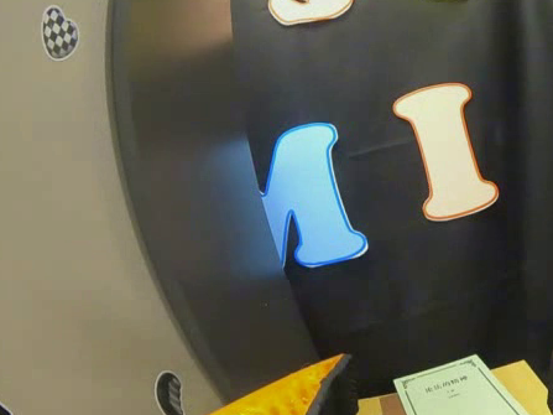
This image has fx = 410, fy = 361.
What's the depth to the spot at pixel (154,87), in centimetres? 34.6 centimetres.
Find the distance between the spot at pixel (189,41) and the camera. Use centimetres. 43.2 centimetres.
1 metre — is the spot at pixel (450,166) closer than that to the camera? Yes.
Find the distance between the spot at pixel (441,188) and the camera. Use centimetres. 72.0 centimetres.
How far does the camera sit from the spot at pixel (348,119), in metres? 0.750 metres.
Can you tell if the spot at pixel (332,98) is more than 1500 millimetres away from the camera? No.
